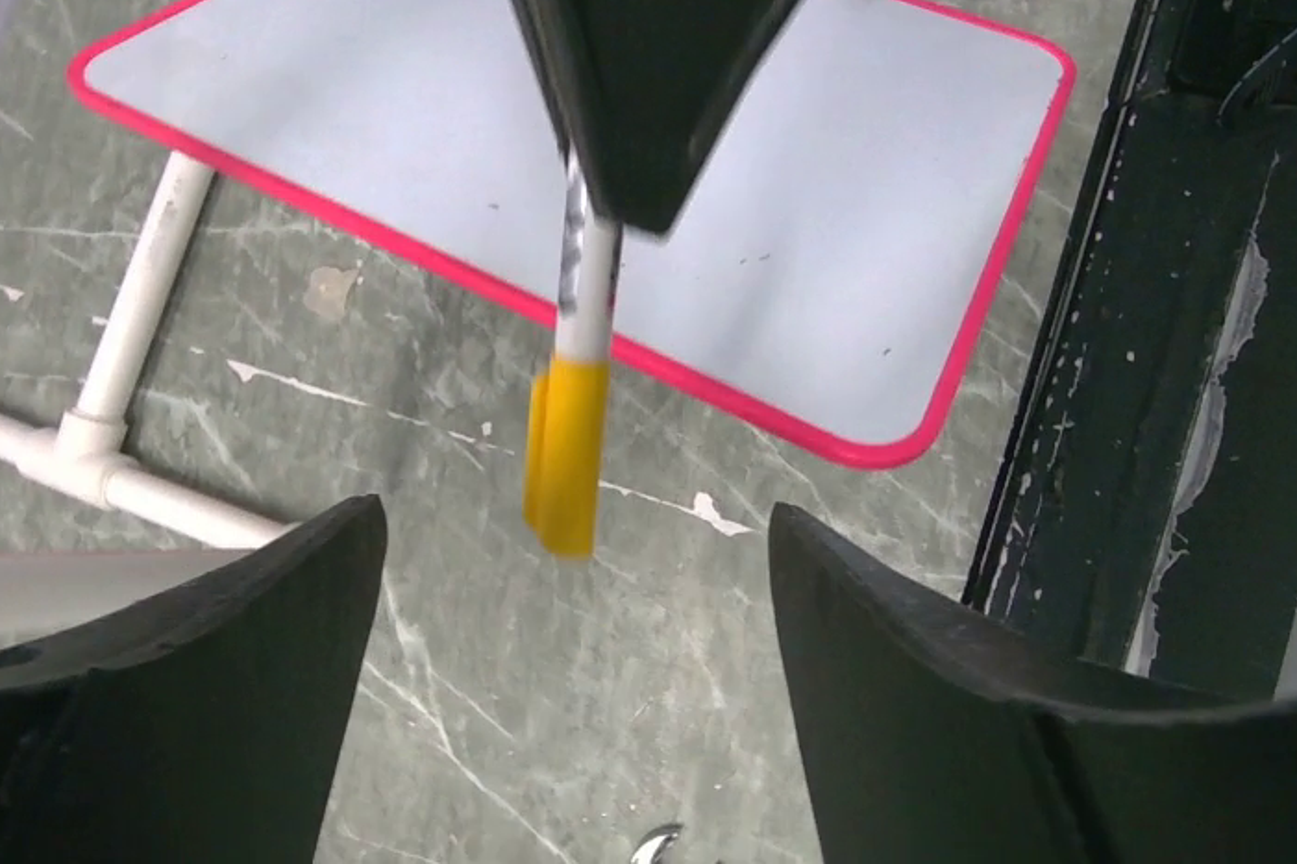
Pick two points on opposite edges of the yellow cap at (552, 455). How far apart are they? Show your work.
True size ≈ 1.4 cm
Edge pixels: (526, 453), (599, 460)
Apparent size = √((599 − 526)² + (460 − 453)²) = 73 px
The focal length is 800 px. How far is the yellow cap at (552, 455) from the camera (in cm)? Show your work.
Distance from the camera = focal length × true size ÷ apparent size = 800 × 1.4 ÷ 73 = 15.3 cm
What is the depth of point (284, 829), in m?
0.104
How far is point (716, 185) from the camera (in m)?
0.291
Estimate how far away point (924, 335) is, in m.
0.253
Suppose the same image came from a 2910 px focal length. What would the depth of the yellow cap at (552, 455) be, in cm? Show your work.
Distance from the camera = focal length × true size ÷ apparent size = 2910 × 1.4 ÷ 73 = 55.8 cm
